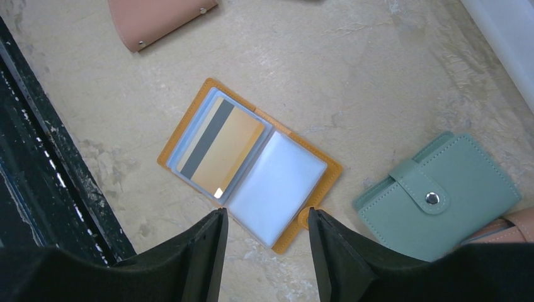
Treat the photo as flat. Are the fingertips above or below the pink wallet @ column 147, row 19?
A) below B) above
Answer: A
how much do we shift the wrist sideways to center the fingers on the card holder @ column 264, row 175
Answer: Left 0.4 centimeters
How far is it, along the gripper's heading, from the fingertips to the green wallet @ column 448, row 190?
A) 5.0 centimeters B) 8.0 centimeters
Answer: A
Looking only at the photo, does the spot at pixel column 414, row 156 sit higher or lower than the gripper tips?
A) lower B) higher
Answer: B
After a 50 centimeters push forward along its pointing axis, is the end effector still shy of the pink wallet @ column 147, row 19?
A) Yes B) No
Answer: B
